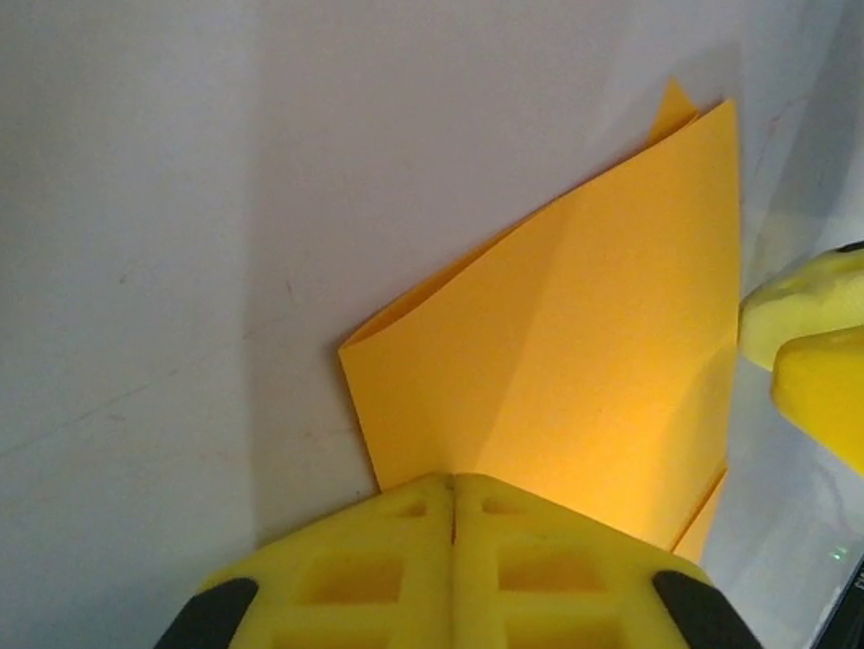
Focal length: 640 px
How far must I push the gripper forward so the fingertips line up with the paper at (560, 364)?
1.9 cm

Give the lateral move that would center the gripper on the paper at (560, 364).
Right 1.8 cm

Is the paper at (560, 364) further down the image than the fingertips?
No

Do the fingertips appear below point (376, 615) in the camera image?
No

